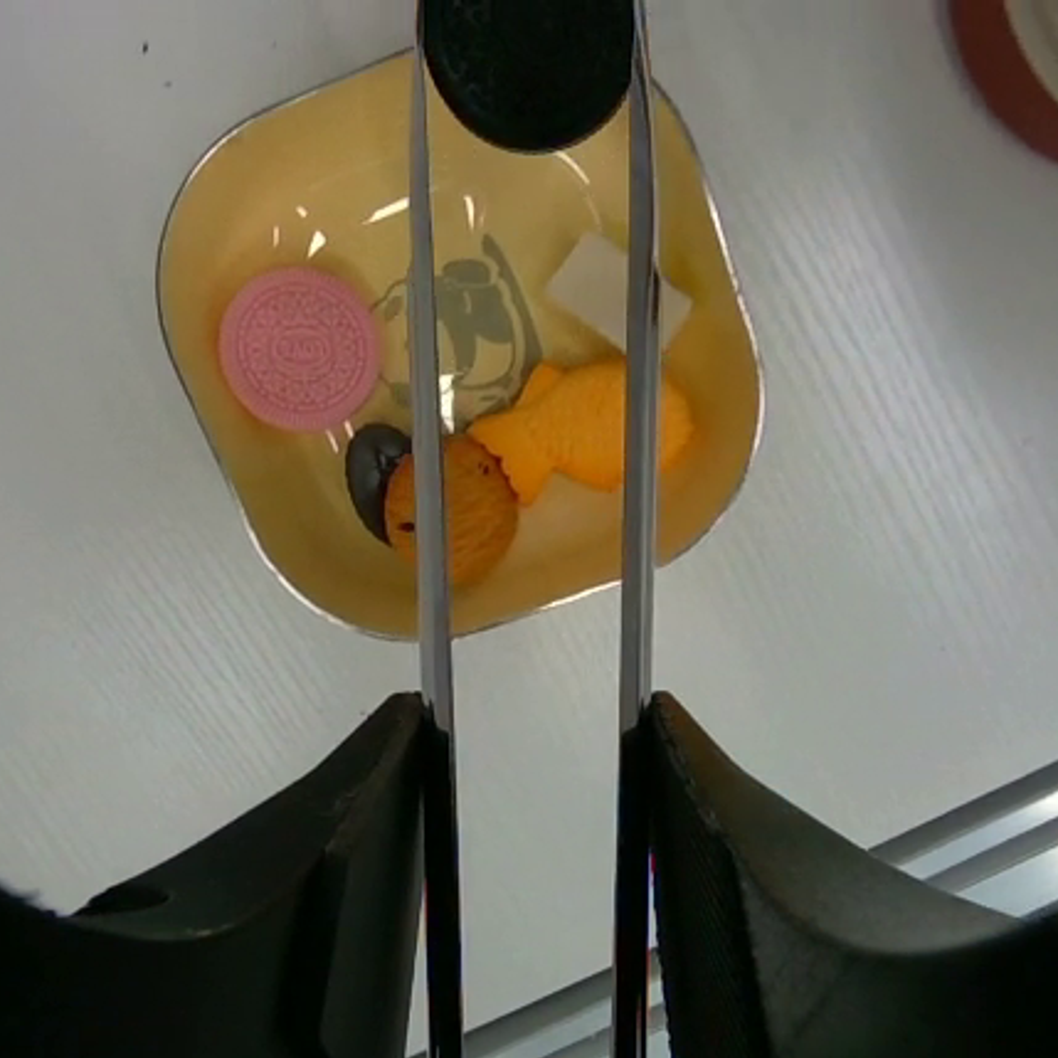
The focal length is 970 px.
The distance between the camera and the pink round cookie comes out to 10 inches.
